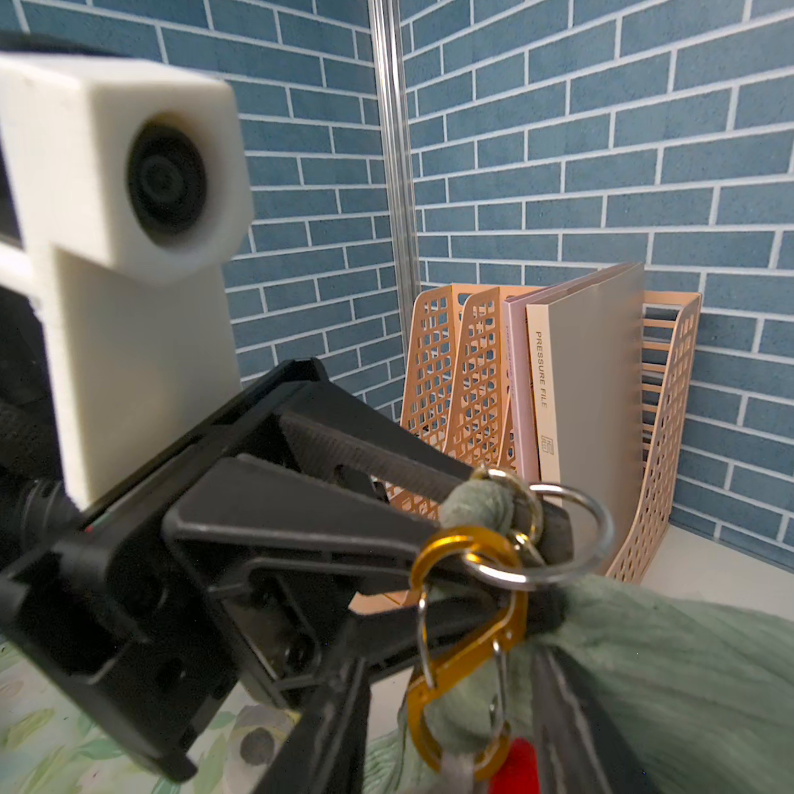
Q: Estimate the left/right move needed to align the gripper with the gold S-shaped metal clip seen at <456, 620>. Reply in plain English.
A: Roughly 0.3 cm to the right for the gold S-shaped metal clip seen at <456, 620>.
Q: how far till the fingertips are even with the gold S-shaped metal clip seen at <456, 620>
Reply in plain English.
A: 0.6 cm along the approach axis.
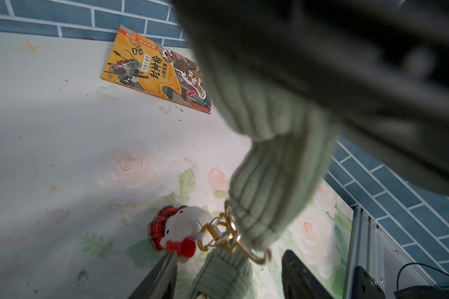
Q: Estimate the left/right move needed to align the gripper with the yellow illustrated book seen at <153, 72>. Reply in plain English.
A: Roughly 16.9 cm to the left for the yellow illustrated book seen at <153, 72>.
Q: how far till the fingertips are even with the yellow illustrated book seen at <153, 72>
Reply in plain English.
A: 36.2 cm along the approach axis.
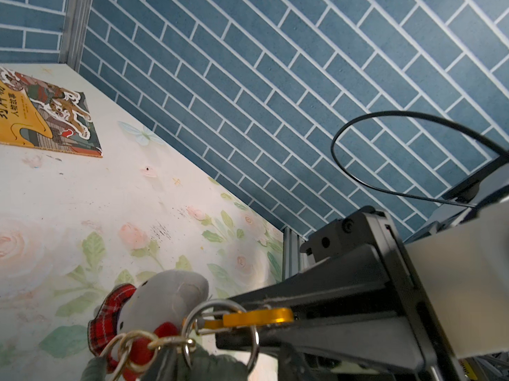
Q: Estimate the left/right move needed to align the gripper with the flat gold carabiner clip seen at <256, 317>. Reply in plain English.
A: Roughly 1.2 cm to the right for the flat gold carabiner clip seen at <256, 317>.
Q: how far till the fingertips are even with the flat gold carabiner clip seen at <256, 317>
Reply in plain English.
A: 0.8 cm along the approach axis.
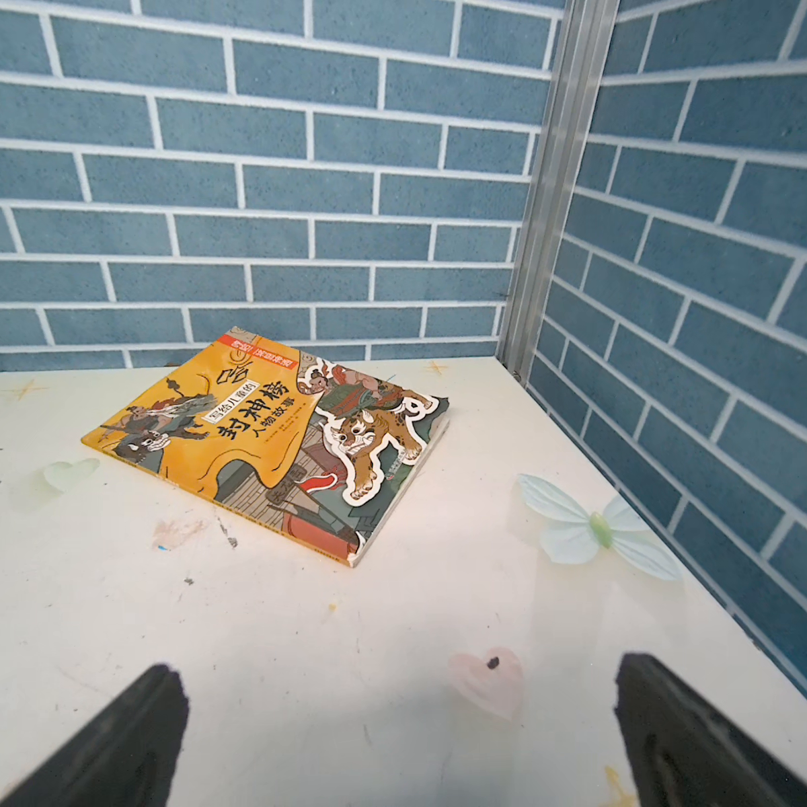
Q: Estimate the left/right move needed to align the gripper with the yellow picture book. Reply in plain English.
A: Roughly 8.2 cm to the left for the yellow picture book.
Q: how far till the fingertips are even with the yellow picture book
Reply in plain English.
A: 23.4 cm along the approach axis.
